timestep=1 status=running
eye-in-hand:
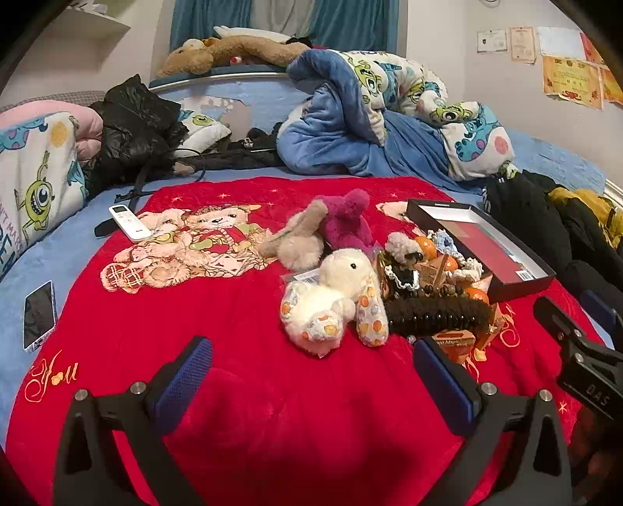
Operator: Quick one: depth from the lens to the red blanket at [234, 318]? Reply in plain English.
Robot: The camera is 23.2 cm from the red blanket at [234, 318].
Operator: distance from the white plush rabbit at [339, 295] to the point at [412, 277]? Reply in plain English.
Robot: About 9.3 cm apart.
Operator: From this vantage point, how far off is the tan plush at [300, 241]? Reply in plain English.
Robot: It's roughly 30.4 cm from the lens.
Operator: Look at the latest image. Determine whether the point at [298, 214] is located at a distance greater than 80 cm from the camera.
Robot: nope
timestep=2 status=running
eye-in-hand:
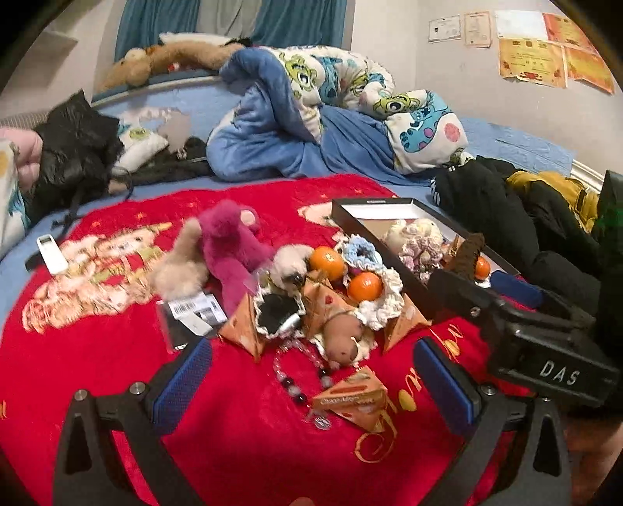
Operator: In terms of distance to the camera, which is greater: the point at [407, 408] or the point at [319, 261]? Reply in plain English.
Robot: The point at [319, 261], by depth.
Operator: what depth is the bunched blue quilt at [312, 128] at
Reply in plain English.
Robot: Approximately 75.9 cm.
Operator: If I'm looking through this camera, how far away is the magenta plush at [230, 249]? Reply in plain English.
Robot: Estimated at 24.1 cm.
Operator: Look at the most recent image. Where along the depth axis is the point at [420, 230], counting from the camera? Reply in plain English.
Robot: The camera is 30.5 cm from the point at [420, 230].
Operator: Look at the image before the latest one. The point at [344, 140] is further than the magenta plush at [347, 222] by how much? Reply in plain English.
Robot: Something like 51.6 cm.
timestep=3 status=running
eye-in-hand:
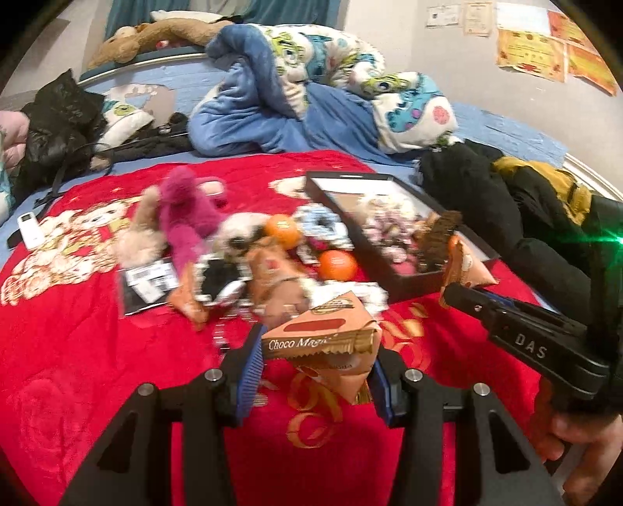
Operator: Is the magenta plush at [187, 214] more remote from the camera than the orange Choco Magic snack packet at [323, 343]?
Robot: yep
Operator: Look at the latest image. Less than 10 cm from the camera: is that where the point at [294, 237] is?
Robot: nope
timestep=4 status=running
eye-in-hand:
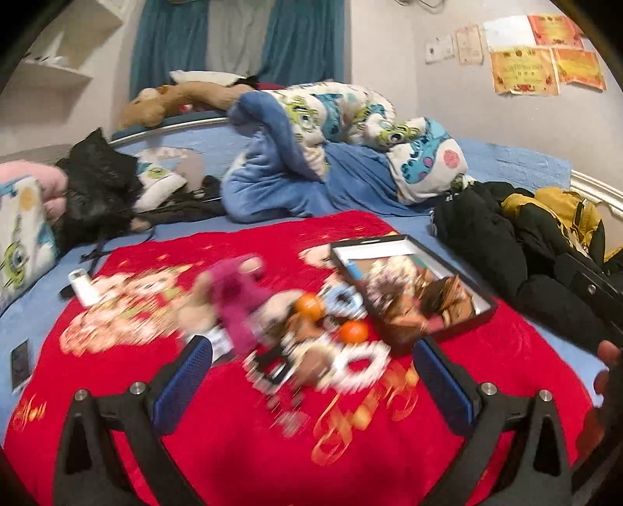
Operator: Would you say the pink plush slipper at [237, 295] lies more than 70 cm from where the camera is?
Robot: nope
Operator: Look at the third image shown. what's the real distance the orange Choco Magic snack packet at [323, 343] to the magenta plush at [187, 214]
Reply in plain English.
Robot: It comes to 20.7 cm.
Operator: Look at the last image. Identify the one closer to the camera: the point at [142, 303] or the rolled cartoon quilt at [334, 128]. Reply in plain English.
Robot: The point at [142, 303] is the nearer one.
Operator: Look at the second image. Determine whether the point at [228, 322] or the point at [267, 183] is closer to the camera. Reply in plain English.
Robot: Closer: the point at [228, 322]
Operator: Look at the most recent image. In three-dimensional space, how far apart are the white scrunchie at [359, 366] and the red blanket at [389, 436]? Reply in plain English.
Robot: Estimated: 9.6 cm.
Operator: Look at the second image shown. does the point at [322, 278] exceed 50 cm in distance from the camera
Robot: nope
